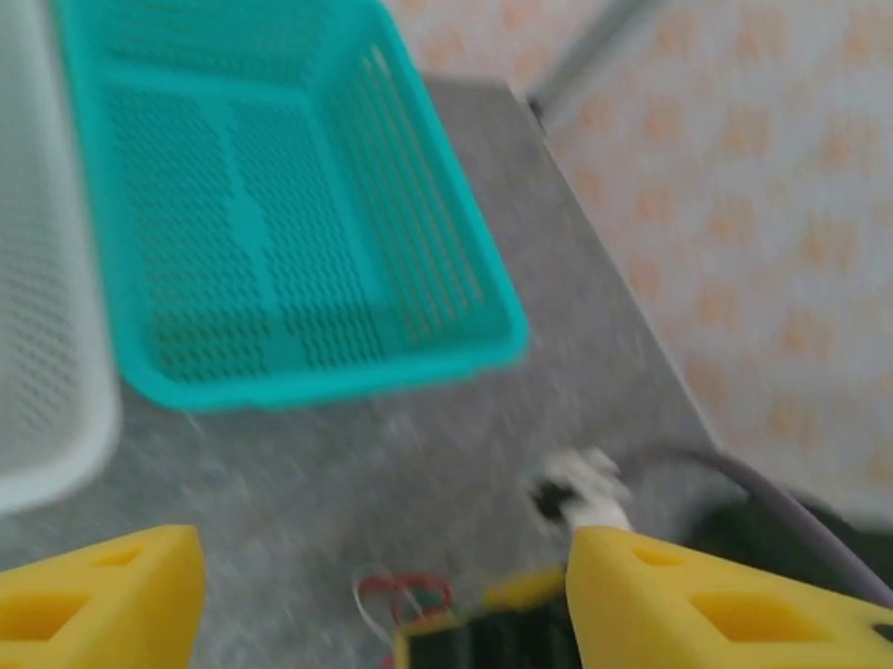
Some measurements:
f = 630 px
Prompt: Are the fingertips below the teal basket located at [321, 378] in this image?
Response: yes

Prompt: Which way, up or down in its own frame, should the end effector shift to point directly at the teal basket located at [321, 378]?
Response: down

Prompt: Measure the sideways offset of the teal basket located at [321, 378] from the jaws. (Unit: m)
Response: left 0.033 meters

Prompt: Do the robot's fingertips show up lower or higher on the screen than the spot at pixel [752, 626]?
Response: higher

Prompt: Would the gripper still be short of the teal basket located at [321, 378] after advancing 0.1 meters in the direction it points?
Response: yes

